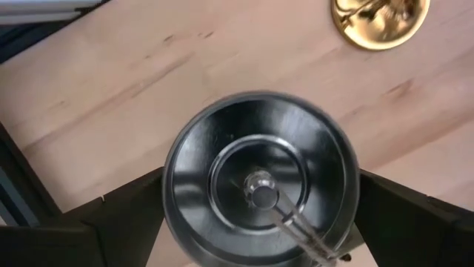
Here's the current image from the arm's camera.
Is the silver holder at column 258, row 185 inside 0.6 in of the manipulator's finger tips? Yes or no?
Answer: no
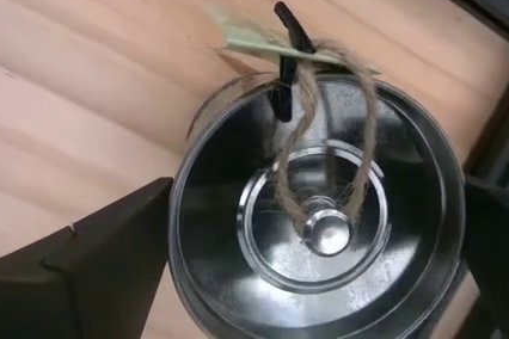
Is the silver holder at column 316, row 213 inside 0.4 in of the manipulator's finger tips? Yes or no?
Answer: no
